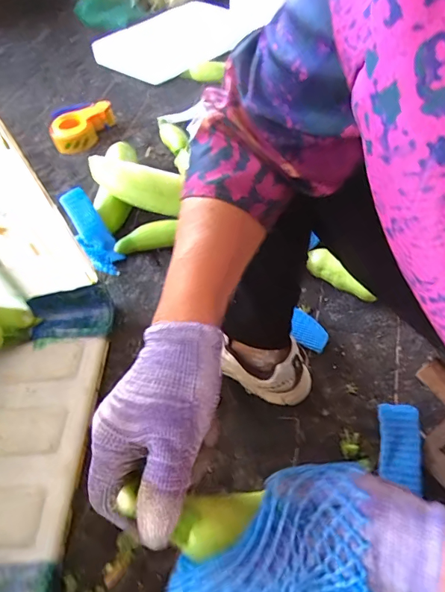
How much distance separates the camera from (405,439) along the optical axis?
577 mm

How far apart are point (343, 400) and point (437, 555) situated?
0.387 metres

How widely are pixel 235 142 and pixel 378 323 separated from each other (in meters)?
0.502

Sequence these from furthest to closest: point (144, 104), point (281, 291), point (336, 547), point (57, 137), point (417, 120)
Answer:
point (144, 104) > point (57, 137) > point (281, 291) > point (336, 547) > point (417, 120)

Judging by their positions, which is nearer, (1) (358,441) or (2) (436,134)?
(2) (436,134)

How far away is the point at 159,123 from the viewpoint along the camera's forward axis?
1024 millimetres

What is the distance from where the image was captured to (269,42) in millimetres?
279

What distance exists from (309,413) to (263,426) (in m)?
0.101

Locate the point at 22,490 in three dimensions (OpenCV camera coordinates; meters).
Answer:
(-0.262, 0.256, 0.554)

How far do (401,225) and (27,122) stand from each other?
1.116 meters

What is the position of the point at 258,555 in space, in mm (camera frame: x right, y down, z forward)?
(21, 148, 241)

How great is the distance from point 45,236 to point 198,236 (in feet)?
1.339

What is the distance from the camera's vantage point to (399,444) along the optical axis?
57.6 centimetres

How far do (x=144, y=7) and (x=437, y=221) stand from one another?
61.66 inches

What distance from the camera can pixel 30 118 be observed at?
3.551 feet

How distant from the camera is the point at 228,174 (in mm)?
312

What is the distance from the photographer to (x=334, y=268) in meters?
0.739

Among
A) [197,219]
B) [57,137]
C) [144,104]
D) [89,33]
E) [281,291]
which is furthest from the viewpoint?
[89,33]

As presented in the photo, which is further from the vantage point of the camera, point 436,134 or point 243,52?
point 243,52

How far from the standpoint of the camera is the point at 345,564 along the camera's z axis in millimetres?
256

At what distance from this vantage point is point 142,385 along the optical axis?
0.246 m

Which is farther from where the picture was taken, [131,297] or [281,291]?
[131,297]

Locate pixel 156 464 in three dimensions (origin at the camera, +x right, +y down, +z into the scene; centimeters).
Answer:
(-3.6, 9.2, 23.1)
